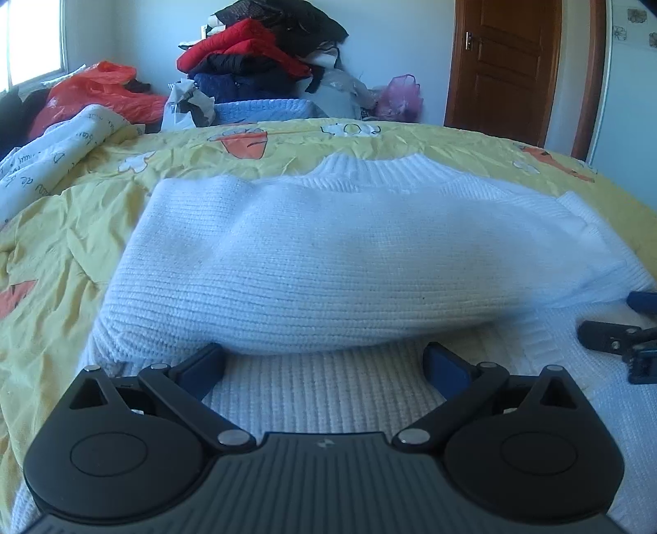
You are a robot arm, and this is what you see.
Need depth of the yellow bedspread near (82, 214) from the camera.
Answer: ~23.6 centimeters
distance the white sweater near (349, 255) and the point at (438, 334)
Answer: ~6.6 centimeters
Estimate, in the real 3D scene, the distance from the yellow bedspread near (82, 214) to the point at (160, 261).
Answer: ~17.5 centimeters
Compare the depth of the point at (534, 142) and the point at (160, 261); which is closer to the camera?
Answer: The point at (160, 261)
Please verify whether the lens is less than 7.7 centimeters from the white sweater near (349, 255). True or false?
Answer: False
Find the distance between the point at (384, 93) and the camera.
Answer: ~162.5 centimeters
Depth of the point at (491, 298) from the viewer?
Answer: ~15.1 centimeters
